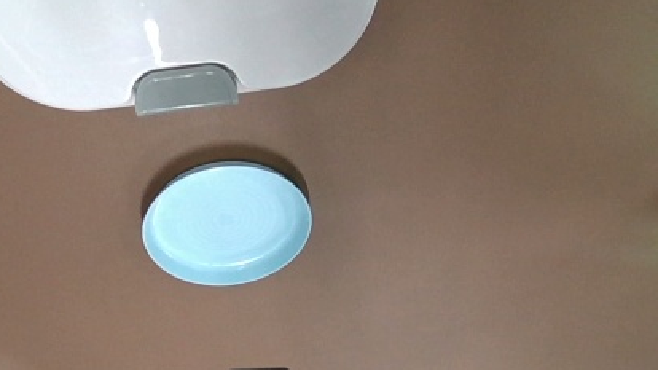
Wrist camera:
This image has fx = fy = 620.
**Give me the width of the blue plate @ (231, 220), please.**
About 185 millimetres across.

